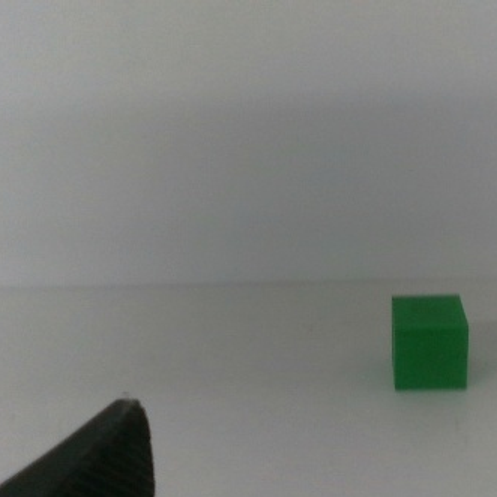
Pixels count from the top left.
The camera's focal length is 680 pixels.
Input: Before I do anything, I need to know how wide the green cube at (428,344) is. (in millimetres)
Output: 51 millimetres, roughly.
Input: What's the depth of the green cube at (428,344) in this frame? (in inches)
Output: Estimated at 18.2 inches.
